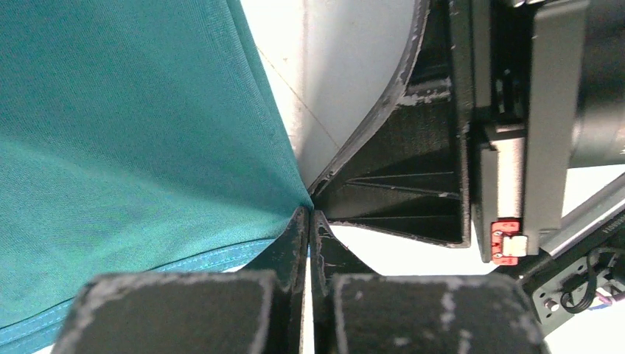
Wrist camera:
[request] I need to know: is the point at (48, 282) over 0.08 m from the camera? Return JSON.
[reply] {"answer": true}
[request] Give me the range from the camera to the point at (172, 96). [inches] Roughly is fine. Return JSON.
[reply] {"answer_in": 5}
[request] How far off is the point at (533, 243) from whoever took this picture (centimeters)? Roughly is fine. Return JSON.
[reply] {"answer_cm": 10}
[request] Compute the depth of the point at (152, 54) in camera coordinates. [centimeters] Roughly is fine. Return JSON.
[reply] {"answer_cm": 12}
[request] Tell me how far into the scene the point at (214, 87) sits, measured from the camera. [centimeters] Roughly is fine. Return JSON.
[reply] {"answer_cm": 13}
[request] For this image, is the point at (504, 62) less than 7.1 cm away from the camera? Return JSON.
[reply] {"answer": false}
